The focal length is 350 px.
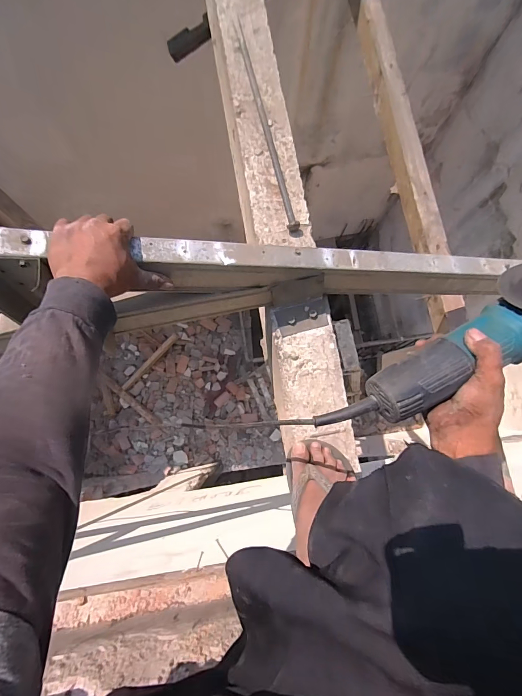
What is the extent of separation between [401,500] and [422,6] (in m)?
2.409

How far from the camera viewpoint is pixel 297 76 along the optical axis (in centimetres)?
190.7

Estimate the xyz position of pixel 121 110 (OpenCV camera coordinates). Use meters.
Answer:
(-0.834, -1.419, 2.156)

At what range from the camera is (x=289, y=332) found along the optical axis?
2.072 feet

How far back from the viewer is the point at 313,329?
63.4cm

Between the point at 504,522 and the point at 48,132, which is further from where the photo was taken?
the point at 48,132

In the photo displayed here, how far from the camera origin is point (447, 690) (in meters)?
0.152

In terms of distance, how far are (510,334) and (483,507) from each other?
0.907 ft

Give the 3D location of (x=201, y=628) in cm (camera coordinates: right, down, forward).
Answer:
(-10.8, 51.4, 61.7)

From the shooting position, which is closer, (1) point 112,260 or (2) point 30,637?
(2) point 30,637

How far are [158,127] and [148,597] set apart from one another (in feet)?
8.521

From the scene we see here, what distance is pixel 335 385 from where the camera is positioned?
2.016ft

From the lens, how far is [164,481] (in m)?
2.481

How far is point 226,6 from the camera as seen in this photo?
2.487 ft

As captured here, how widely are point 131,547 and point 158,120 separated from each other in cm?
244.3

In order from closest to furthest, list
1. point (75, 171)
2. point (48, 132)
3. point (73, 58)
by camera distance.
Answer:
point (73, 58) → point (48, 132) → point (75, 171)

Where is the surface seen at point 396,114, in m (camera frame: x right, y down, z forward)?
(0.359, -0.616, 0.952)

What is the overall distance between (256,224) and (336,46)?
1830mm

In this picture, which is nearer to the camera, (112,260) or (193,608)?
(112,260)

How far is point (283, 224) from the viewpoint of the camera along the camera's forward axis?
673mm

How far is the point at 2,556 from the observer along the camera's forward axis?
0.196m

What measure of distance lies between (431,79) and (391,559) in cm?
271.5

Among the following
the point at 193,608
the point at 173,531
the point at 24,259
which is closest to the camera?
the point at 24,259
